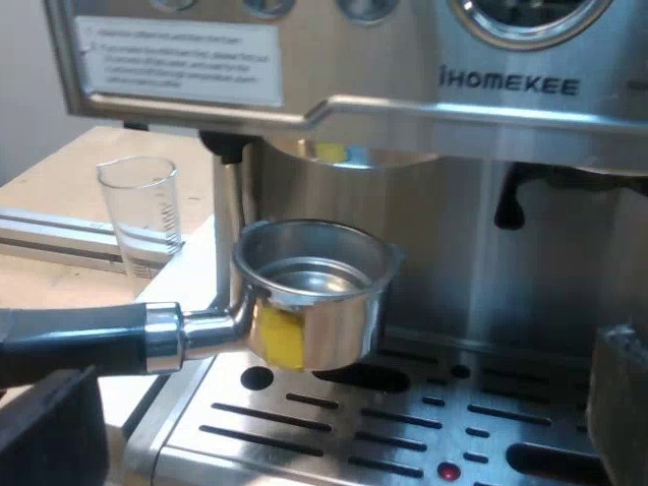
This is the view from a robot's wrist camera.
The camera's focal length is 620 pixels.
which nearer the pale rail at (x=60, y=235) vs point (x=621, y=282) ... point (x=621, y=282)
the drip tray at (x=406, y=426) camera depth (centimetres) ... 32.0
point-to-point distance point (x=621, y=282)–the drip tray at (x=406, y=426) (centimetres) ... 13.7
direct distance the espresso machine at (x=527, y=85)–the pale rail at (x=60, y=235) (centimetres) ... 45.4
the espresso machine at (x=527, y=85) depth from viewpoint (centimetres) ... 18.1
